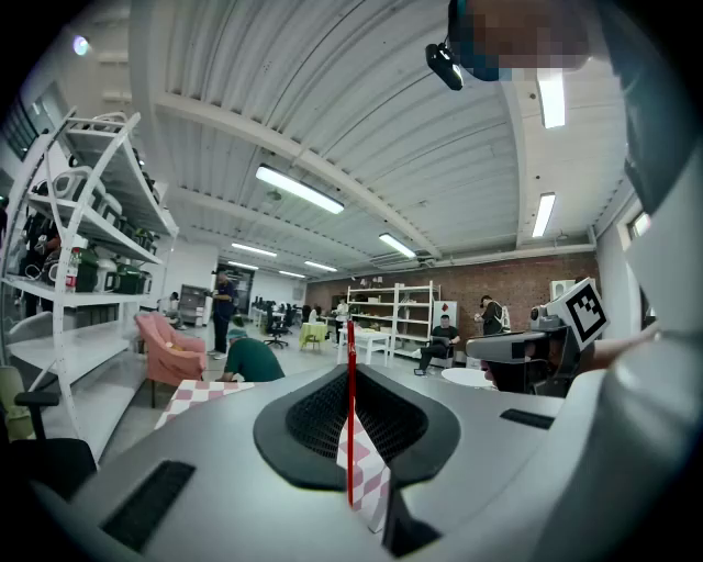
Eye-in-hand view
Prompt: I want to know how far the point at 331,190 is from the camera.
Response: 2.390 m

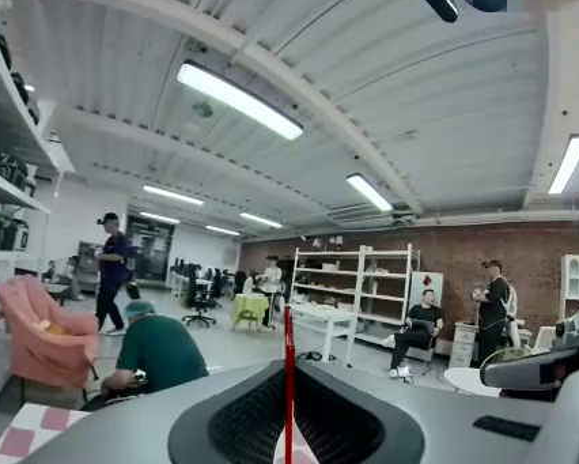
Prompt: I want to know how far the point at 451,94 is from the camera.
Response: 1.444 m

